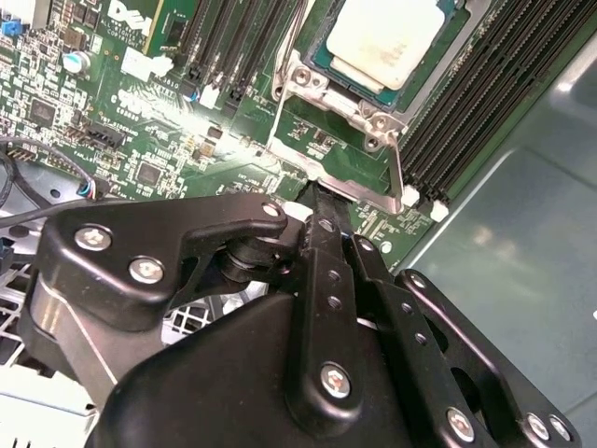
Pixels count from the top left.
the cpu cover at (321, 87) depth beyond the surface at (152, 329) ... 11.0 cm.
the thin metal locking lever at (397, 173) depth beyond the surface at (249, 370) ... 13.2 cm.
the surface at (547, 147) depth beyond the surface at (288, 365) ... 10.8 cm.
